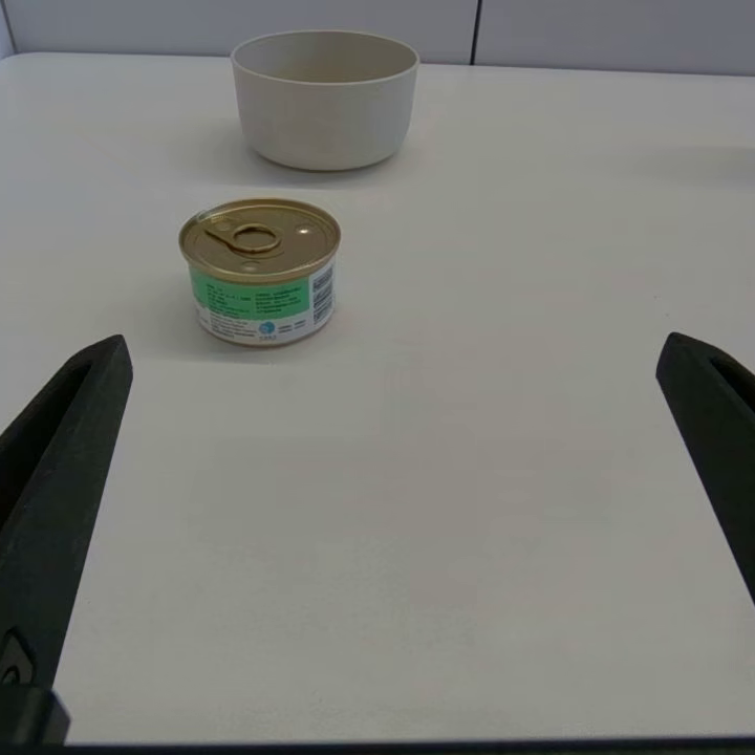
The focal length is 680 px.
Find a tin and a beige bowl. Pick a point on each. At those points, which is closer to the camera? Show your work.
Tin: pixel (260, 271), depth ≈ 27.2 cm
Beige bowl: pixel (324, 99), depth ≈ 37.2 cm
Compare the depths: 27.2 < 37.2
Closer: tin
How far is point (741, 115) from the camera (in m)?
0.521
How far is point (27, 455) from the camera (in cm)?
9.0
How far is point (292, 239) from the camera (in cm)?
29.1
